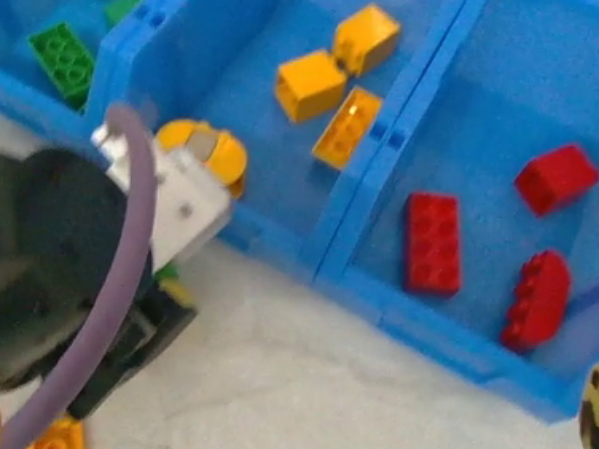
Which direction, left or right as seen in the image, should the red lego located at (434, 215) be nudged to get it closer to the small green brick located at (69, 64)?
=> Left
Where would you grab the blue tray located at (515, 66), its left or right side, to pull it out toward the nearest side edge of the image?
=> Right
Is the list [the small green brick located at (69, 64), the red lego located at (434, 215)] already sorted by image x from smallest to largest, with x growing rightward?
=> Yes
